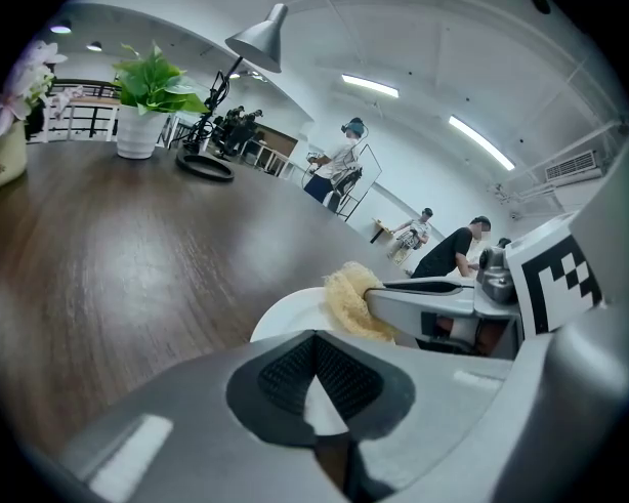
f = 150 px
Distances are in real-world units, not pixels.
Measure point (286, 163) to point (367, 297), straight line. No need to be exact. about 445 cm
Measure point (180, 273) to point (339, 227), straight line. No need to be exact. about 48 cm
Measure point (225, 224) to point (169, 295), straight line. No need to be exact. about 12 cm
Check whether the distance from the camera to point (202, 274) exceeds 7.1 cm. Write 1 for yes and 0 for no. 1
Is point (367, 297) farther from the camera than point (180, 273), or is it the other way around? point (367, 297)
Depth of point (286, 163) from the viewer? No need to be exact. about 380 cm
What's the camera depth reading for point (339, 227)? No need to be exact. about 53 cm
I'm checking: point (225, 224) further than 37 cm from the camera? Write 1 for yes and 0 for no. 0
